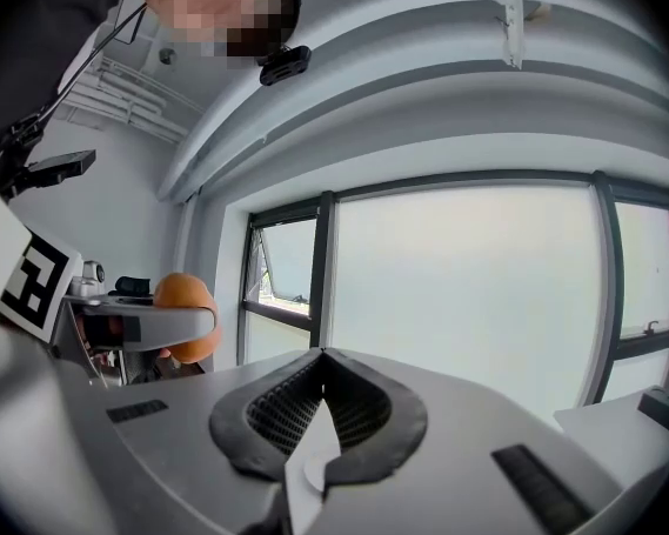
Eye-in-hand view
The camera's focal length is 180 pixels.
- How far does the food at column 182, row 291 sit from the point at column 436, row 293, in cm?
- ~97.4 cm
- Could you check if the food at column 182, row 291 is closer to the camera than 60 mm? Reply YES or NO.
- NO
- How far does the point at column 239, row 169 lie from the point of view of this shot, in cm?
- ~118.9 cm
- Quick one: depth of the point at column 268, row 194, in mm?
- ~1165 mm
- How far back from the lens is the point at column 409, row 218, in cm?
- ~93.4 cm
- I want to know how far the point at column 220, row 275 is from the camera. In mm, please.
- ~1361 mm
